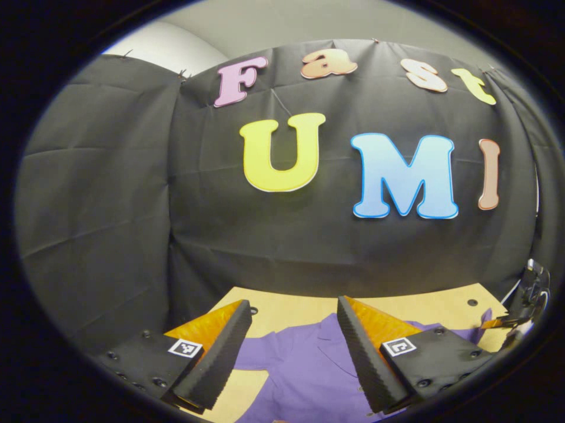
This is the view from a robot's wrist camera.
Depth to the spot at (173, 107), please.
Roughly 94.6 cm from the viewpoint.
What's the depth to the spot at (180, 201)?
Its depth is about 96.8 cm.
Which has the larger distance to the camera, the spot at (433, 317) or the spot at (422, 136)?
It would be the spot at (422, 136).
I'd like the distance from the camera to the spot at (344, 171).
About 65.2 cm from the camera.
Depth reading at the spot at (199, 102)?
About 86.9 cm.
